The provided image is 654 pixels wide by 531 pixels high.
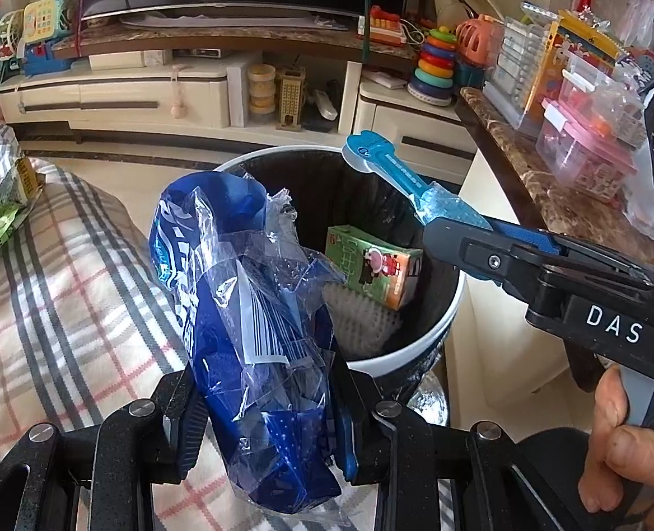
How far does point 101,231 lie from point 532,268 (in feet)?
0.905

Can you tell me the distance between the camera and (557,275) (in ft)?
0.284

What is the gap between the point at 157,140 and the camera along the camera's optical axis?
1.093m

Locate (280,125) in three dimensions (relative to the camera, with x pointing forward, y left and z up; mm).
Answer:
(1083, 144, 467)

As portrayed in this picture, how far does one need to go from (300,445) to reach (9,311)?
0.228 m

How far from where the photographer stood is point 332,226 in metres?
0.312

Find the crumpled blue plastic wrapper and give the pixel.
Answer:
(246, 330)

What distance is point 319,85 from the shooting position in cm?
120.2

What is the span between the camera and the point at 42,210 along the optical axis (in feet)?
0.737

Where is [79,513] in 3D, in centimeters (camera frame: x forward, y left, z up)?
(9.6, 10.4, -11.7)

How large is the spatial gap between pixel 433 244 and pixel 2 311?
0.274m

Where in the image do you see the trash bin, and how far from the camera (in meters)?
(437,330), 0.186 meters

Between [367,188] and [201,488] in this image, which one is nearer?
[201,488]

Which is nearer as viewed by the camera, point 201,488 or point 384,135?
point 201,488

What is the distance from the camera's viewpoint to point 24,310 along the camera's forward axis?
165 millimetres

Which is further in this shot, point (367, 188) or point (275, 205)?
point (367, 188)

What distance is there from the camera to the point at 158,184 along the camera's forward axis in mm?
1001

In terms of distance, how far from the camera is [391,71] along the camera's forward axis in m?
0.974

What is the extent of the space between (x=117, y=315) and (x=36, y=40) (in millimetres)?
1534
